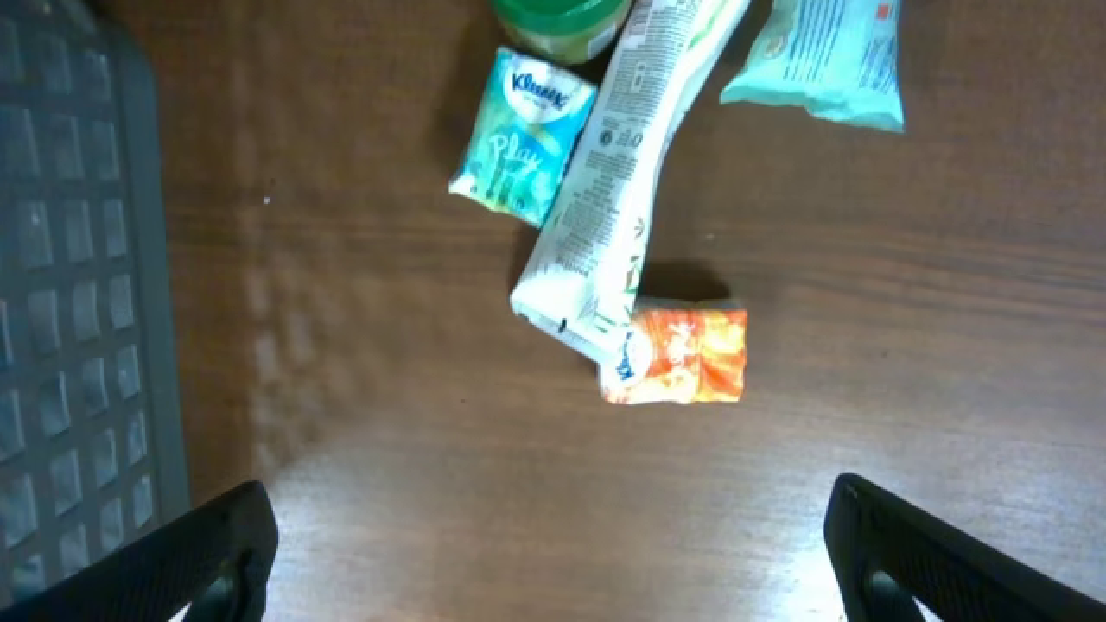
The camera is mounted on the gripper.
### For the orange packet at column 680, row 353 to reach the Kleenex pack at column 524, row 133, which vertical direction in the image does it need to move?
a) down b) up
b) up

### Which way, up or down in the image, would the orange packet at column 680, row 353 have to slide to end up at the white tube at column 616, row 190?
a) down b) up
b) up

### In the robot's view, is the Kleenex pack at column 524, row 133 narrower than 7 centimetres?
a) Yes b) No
a) Yes

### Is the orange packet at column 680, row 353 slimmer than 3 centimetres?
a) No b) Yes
a) No

